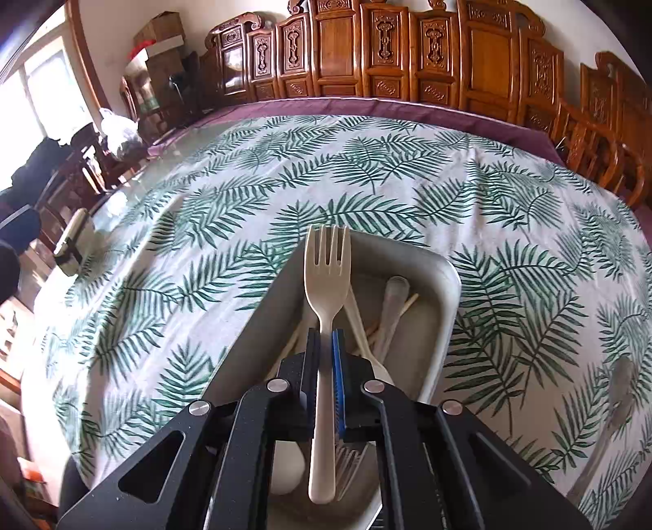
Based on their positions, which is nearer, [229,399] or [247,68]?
[229,399]

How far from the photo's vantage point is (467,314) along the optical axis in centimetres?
19.0

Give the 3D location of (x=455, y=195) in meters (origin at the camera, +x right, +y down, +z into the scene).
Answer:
(0.169, -0.103, 0.281)

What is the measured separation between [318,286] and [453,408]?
4.04 inches

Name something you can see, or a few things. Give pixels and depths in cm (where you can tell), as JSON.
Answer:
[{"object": "beige plastic fork", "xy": [327, 269], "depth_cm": 16.0}, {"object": "white spoon bowl", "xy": [287, 465], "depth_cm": 13.1}, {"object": "grey metal tray", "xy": [442, 322]}, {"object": "clear plastic spoon", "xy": [393, 302]}, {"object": "clear utensil", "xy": [620, 391]}]

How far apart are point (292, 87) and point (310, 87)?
0.112 metres

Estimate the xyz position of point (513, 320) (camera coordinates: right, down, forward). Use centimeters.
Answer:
(17.1, 4.0, 17.7)

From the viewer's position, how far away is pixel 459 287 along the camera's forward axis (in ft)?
0.479

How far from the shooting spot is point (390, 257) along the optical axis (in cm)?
18.8

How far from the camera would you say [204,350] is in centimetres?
20.7

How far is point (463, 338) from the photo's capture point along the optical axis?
0.588 feet

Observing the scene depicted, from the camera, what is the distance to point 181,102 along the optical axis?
1.115m

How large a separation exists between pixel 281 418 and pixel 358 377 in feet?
0.109

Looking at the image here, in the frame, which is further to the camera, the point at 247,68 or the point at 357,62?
the point at 247,68

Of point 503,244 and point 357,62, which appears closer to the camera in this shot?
point 503,244

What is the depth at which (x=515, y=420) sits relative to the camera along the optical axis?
128 mm

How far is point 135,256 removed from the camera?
0.304 m

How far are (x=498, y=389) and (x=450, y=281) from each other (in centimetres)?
10.0
